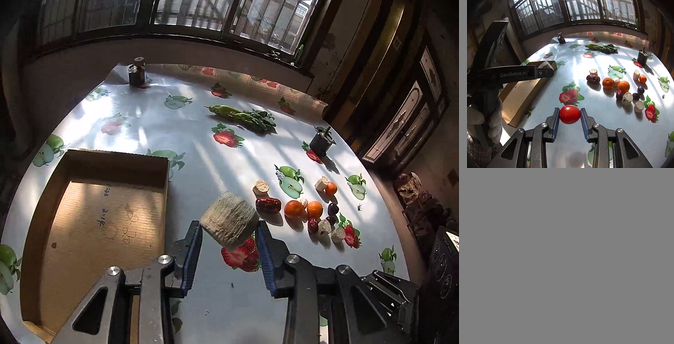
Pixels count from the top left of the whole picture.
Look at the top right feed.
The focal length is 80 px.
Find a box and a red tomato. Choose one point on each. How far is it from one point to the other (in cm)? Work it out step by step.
Box: at (522, 93), depth ≈ 28.7 cm
Red tomato: at (570, 114), depth ≈ 10.6 cm
Gap in the image plane ≈ 19.5 cm
Depth gap = 28.7 − 10.6 = 18.1 cm
Distance = √(gap in the image plane² + depth gap²) = √(19.5² + 18.1²) = 26.6 cm
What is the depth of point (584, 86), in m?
0.248
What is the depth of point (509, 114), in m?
0.230
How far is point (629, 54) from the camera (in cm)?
32.4
